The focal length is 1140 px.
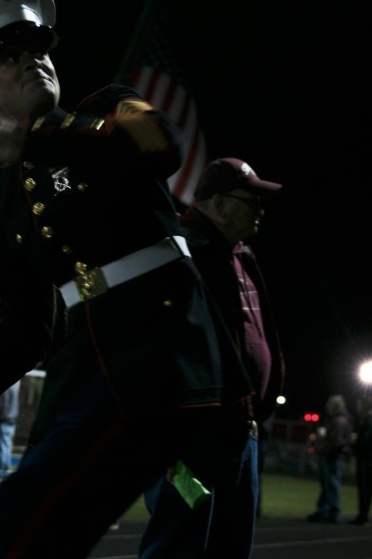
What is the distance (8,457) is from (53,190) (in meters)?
13.5

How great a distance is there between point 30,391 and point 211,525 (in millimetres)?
17982

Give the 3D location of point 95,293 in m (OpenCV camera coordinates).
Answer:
(-0.19, 0.03, 2.46)

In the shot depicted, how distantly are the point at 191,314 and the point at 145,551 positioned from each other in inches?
90.3

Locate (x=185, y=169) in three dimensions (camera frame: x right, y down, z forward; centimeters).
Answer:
(-1, -167, 1734)

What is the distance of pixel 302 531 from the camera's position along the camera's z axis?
14.2m

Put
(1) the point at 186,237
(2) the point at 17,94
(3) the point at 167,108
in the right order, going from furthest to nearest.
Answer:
(3) the point at 167,108, (1) the point at 186,237, (2) the point at 17,94

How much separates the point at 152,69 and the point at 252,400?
43.1 ft

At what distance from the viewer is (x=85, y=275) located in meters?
2.48

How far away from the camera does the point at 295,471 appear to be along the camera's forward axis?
40886mm

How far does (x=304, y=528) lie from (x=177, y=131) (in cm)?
1292

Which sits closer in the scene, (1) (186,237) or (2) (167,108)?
(1) (186,237)

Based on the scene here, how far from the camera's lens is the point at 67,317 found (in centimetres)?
262

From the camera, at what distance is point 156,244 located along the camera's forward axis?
251cm

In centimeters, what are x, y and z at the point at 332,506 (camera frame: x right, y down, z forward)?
(210, 326, 1635)

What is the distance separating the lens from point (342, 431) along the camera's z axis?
53.4 feet

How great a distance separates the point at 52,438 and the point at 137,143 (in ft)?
2.12

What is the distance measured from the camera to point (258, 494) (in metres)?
4.99

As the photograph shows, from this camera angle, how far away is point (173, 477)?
262 cm

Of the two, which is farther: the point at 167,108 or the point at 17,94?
the point at 167,108

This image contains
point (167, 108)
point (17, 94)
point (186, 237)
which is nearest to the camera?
point (17, 94)

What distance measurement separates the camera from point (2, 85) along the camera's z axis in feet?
8.88
